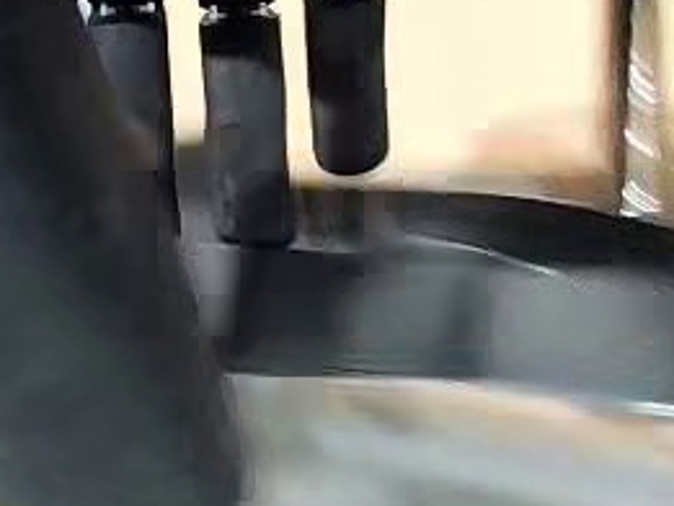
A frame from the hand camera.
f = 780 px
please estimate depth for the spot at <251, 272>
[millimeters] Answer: 142 mm.
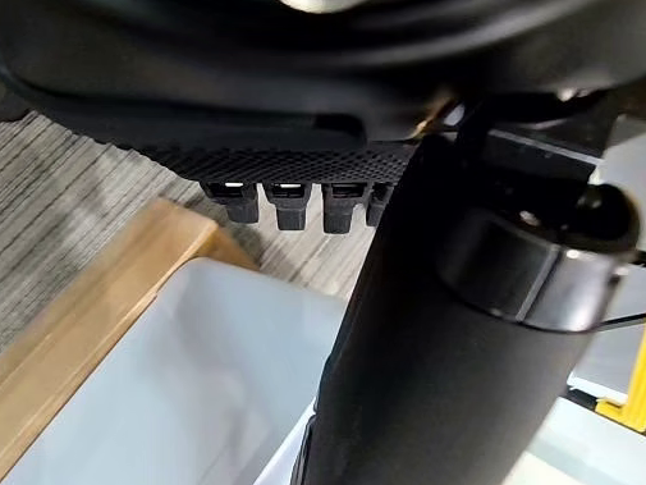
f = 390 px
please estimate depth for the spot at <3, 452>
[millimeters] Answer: 404 mm.
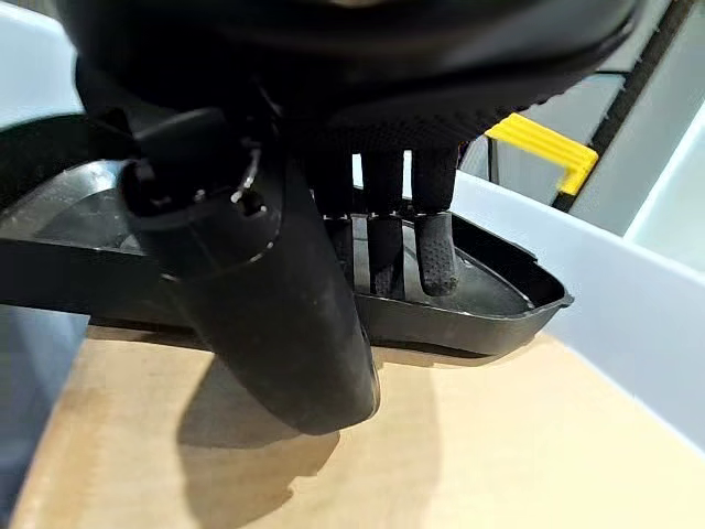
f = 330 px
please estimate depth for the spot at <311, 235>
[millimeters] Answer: 63 mm.
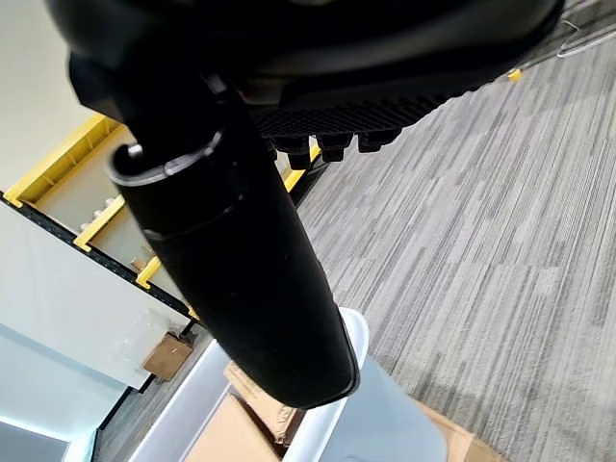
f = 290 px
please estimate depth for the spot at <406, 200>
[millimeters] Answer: 1307 mm.
